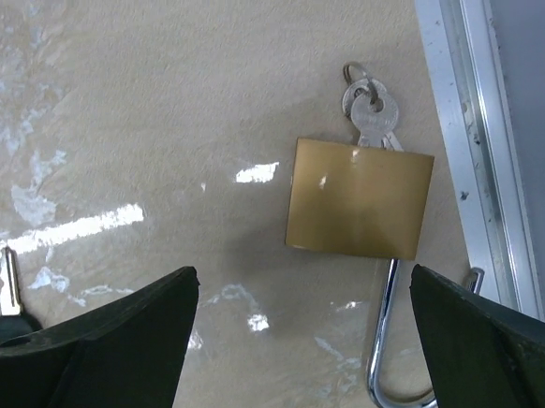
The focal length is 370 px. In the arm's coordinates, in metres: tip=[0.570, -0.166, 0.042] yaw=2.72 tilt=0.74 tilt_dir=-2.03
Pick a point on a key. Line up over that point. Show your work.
Key: at (17, 323)
Where the gripper would land: (302, 262)
Gap right in the image ≈ -0.131 m
Gap up in the image ≈ -0.028 m
Image right, in the arm's axes = (cos(yaw), sin(yaw)) = (cos(2.72), sin(2.72)) = (-0.912, 0.409)
Image up, in the arm's axes = (-sin(yaw), cos(yaw)) = (-0.409, -0.912)
Move = gap right × image right + gap up × image up = -0.131 × (-0.912, 0.409) + (-0.028) × (-0.409, -0.912) = (0.131, -0.028) m
New position = tip + move = (0.570, -0.166) + (0.131, -0.028) = (0.701, -0.194) m
Length of the move = √(0.131² + (-0.028)²) = 0.134 m
Already lined up (within 0.02 m)? 0.134 ≥ 0.02, so no
